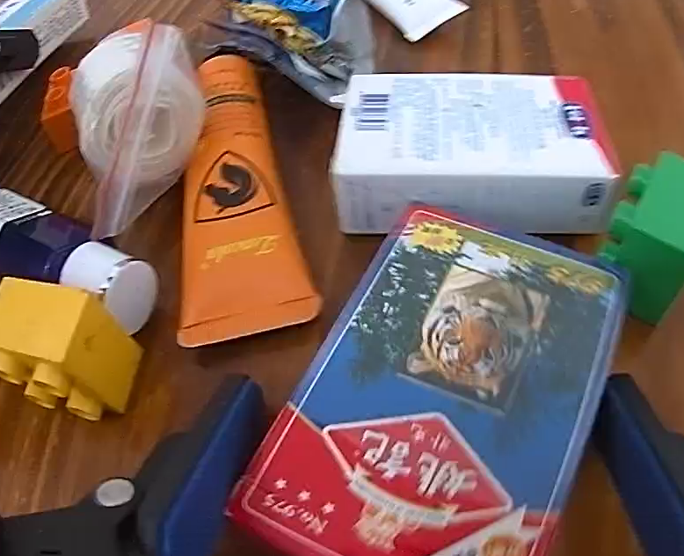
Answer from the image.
Looking through the camera, the spot at pixel (350, 182) is about 14 centimetres away.
The camera is separated from the spot at pixel (324, 47) by 17 centimetres.
The spot at pixel (346, 191) sits 14 centimetres from the camera.
The Euclidean distance from the spot at pixel (549, 438) to the spot at pixel (324, 47) measures 14 centimetres.
